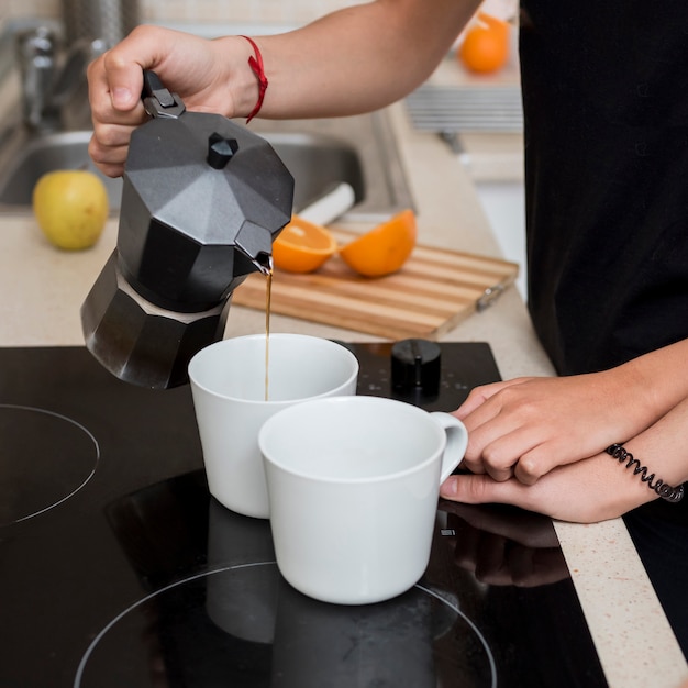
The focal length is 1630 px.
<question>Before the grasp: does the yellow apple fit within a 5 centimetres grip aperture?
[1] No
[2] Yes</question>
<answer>[1]</answer>
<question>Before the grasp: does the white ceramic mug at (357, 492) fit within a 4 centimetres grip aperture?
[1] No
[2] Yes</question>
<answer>[1]</answer>
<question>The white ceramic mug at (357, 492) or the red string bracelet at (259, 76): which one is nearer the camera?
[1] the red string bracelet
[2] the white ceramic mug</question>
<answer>[2]</answer>
